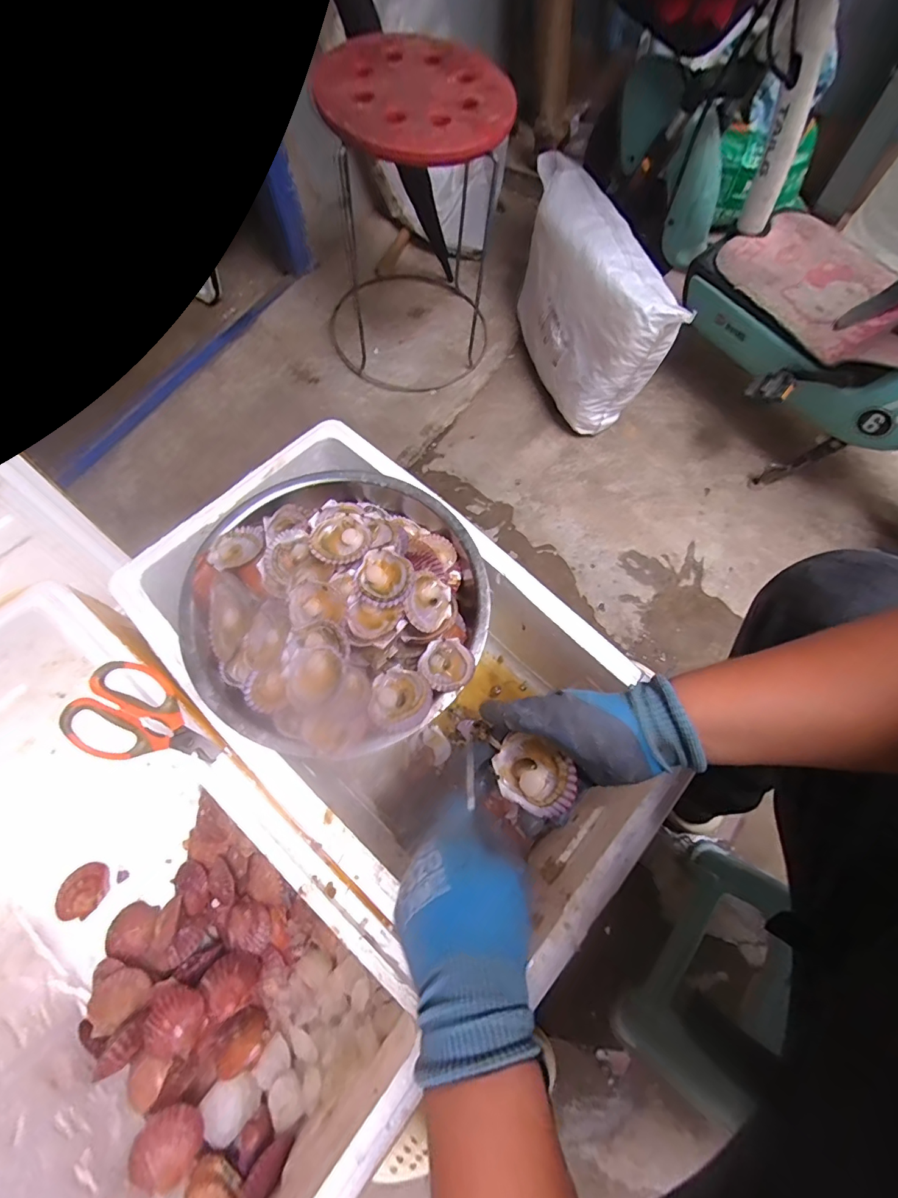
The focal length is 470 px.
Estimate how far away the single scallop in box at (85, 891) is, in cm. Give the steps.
Endpoints: (103, 863), (60, 920)
True size ≈ 10.1 cm
Apparent size = √((103 − 60)² + (920 − 863)²) = 71 px
Depth = focal length × true size ÷ apparent size = 470 × 10.1 ÷ 71 = 66.9 cm
